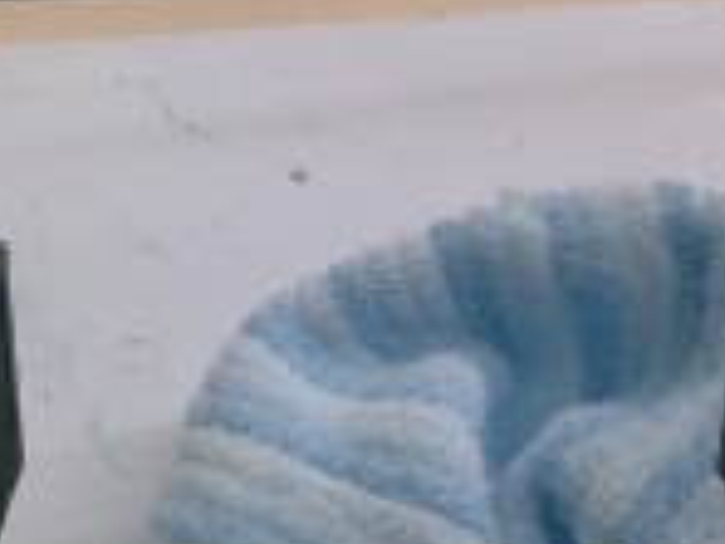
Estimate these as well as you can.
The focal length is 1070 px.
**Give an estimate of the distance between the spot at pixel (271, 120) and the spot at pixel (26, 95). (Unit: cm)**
7.5 cm

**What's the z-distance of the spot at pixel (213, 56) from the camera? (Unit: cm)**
35.6 cm

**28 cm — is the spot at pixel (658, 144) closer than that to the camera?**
no

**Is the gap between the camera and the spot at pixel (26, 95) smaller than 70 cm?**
yes

